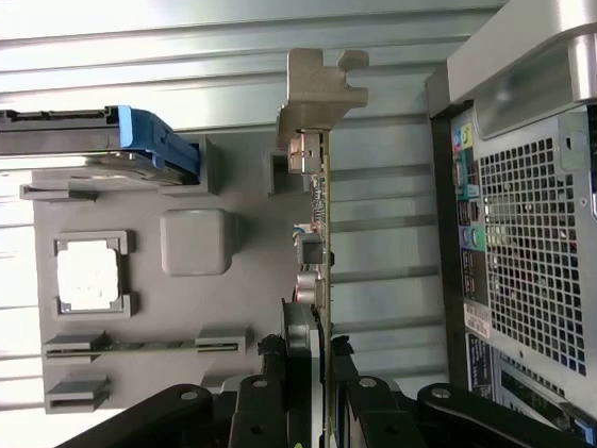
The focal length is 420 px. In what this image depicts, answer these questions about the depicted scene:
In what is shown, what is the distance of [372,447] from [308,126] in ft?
0.32

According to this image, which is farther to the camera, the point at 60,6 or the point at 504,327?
the point at 60,6

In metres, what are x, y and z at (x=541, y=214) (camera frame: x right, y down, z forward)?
(0.122, -0.005, 0.211)

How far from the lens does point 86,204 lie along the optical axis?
314 millimetres

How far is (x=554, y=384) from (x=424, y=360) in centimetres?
12.4

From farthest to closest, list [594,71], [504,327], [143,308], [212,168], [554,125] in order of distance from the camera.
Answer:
[143,308]
[212,168]
[504,327]
[554,125]
[594,71]

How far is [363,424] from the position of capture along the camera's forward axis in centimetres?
8.7

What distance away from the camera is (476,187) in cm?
27.9

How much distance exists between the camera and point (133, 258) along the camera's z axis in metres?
0.32

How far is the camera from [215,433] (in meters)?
0.10

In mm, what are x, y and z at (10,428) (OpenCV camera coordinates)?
(-228, 162, 324)

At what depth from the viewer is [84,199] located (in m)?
0.30

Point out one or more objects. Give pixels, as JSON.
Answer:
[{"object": "gpu", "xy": [326, 241]}]

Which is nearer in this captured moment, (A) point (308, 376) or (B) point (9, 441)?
(A) point (308, 376)

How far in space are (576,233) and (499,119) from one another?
0.283 ft

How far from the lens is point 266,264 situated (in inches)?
12.63

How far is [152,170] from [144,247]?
0.411ft

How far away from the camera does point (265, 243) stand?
0.32 metres
